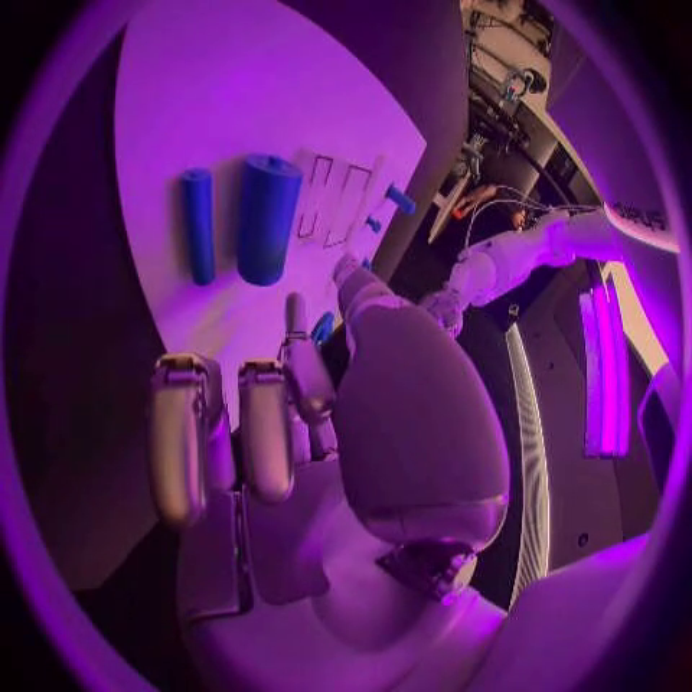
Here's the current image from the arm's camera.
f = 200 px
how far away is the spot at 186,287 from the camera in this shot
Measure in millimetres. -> 96
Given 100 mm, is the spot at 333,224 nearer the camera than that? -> no
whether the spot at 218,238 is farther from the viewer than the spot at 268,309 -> no
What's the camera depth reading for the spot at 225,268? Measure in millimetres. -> 117
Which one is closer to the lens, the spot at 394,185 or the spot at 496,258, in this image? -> spot at 394,185
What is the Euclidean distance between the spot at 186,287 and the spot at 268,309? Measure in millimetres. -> 96
